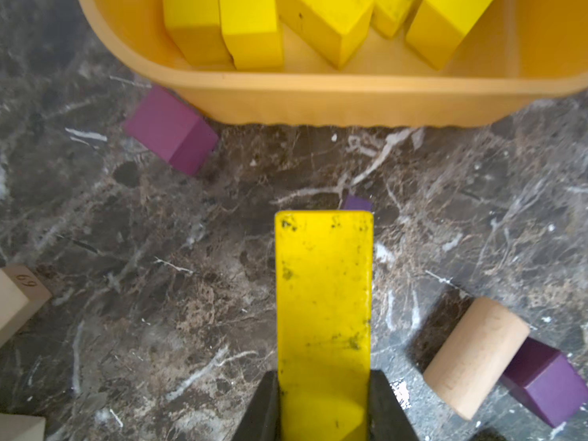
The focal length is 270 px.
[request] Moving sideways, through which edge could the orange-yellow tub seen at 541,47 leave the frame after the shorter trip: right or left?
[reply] right
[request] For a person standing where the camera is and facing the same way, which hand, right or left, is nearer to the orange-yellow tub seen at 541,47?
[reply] right
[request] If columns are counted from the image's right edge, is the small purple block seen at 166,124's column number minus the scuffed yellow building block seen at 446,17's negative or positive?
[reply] positive
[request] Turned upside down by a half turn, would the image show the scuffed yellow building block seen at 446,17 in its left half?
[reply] yes
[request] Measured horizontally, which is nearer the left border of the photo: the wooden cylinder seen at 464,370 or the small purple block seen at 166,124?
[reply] the small purple block
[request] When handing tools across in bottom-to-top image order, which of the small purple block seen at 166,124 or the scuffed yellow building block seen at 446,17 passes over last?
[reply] the scuffed yellow building block
